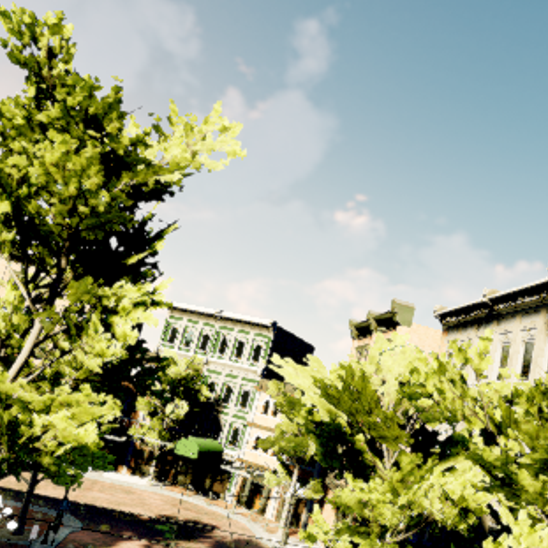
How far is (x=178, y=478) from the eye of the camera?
45.6 metres

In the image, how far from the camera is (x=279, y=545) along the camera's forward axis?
3356 centimetres

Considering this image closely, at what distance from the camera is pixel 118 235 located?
1822 centimetres

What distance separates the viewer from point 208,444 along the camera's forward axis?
4298 cm

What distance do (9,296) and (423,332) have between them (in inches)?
872

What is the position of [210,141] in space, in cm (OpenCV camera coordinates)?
(-209, -458, 2041)

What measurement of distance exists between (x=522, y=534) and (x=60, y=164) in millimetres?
13729

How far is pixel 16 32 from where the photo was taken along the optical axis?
15142 mm

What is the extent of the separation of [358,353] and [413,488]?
2567 cm

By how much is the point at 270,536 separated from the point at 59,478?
22.7m

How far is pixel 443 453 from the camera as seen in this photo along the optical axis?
59.2 ft

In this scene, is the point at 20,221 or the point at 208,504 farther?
the point at 208,504

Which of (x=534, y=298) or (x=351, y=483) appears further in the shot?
(x=534, y=298)

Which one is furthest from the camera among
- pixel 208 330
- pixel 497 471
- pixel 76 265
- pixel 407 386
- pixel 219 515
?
pixel 208 330

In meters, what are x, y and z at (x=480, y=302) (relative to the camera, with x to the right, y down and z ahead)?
(8.54, 1.20, 22.28)

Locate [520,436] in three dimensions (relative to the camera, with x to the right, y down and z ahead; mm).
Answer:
(3872, 2545, 8313)

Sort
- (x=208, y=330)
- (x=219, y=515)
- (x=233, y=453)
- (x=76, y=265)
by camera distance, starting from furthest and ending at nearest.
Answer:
(x=208, y=330)
(x=233, y=453)
(x=219, y=515)
(x=76, y=265)

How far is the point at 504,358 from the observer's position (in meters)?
20.5

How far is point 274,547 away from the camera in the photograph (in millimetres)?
33008

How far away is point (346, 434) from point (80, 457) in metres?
7.69

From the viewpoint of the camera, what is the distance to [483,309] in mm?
22585

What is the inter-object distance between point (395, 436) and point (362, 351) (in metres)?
23.5

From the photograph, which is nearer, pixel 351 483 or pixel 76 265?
pixel 351 483
